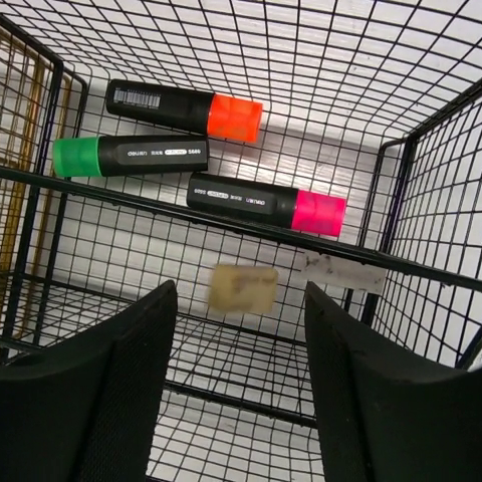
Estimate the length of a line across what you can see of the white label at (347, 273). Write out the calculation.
True size ≈ 5.6 cm
Edge pixels: (299, 264), (385, 281)
Apparent size = √((385 - 299)² + (281 - 264)²) = 88 px
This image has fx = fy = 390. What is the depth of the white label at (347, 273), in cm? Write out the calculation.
Depth = focal length · true size / apparent size = 390 · 5.6 / 88 = 24.8 cm
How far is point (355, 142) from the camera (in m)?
0.29
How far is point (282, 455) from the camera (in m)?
0.32
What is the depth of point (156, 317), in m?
0.12
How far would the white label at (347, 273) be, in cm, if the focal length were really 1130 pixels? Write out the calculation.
Depth = focal length · true size / apparent size = 1130 · 5.6 / 88 = 71.9 cm
